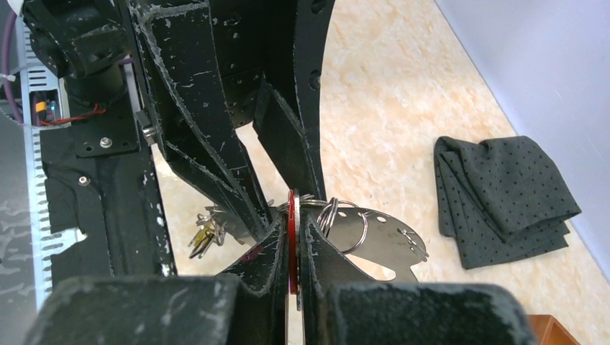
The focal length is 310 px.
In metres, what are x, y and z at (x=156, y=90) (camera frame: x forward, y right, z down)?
(0.125, -0.060, -0.034)

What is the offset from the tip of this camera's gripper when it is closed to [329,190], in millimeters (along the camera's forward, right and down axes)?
(318, 40, 4)

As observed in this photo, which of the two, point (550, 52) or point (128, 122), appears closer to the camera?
point (128, 122)

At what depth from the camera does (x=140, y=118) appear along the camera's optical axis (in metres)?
0.168

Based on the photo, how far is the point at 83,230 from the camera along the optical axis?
0.343 m

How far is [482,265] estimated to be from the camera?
0.481 meters

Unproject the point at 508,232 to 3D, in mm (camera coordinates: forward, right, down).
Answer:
(497, 327, 93)

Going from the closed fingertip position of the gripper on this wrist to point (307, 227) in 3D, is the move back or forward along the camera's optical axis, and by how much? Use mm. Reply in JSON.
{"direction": "back", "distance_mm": 32}

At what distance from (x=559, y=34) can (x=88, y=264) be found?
0.842m

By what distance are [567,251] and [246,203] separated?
2.231ft

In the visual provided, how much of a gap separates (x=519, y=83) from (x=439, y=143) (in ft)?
0.922

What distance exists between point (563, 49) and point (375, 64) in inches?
13.86

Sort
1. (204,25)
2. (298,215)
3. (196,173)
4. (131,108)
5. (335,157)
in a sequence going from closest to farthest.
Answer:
(204,25)
(298,215)
(196,173)
(131,108)
(335,157)

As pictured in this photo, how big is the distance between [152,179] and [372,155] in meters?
0.333

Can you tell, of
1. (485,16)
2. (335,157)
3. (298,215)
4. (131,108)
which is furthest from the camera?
(485,16)

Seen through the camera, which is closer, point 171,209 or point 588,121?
point 171,209

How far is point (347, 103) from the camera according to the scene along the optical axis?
54.8 cm

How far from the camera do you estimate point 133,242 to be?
0.357 m

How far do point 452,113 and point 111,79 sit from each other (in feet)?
1.933

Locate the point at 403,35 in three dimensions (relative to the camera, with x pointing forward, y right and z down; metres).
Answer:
(0.680, 0.215, -0.306)

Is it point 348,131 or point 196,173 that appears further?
point 348,131

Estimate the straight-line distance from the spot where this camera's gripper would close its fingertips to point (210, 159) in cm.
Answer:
5.2

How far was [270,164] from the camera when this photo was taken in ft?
1.490

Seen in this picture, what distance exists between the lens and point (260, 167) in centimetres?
44.8

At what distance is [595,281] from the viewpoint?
1.845 ft

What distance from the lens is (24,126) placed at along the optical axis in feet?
1.212

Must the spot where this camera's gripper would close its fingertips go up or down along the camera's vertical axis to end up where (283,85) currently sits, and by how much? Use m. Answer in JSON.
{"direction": "up", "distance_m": 0.063}
